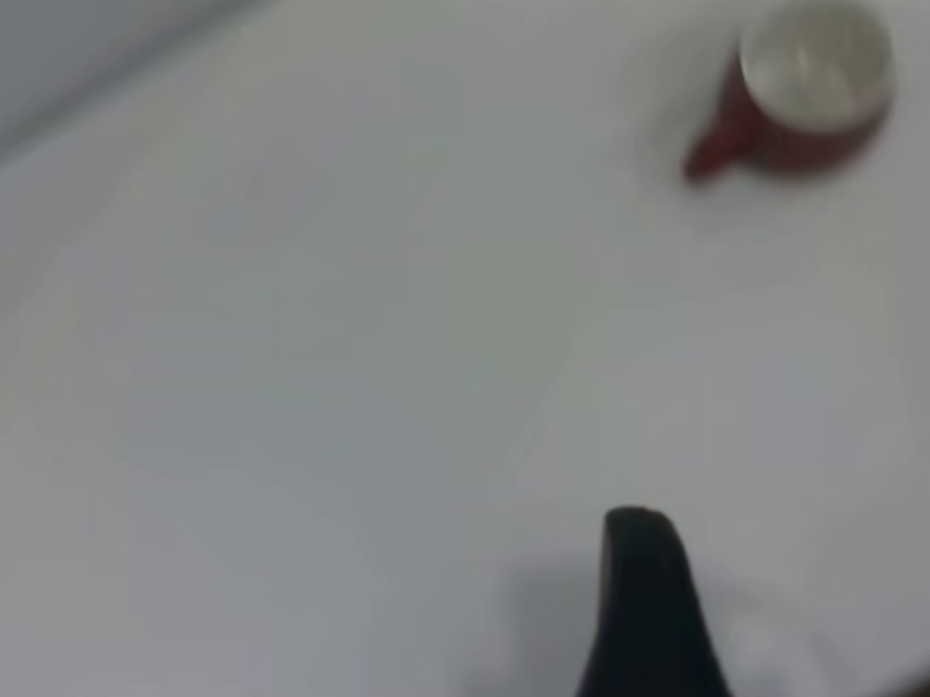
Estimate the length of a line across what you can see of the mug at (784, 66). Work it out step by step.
Physical size ≈ 9.3 cm
Edges: (779, 8), (793, 172)
Size in the image = sqrt((793 - 779)^2 + (172 - 8)^2) = 165 px
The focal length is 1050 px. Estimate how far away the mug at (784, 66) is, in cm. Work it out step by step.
Depth = focal length * physical size / size in the image = 1050 * 9.3 / 165 = 59.2 cm
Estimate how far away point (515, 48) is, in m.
0.68
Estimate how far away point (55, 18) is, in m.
0.68
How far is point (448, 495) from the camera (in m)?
0.63
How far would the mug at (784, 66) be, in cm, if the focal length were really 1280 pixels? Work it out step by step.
Depth = focal length * physical size / size in the image = 1280 * 9.3 / 165 = 72.1 cm
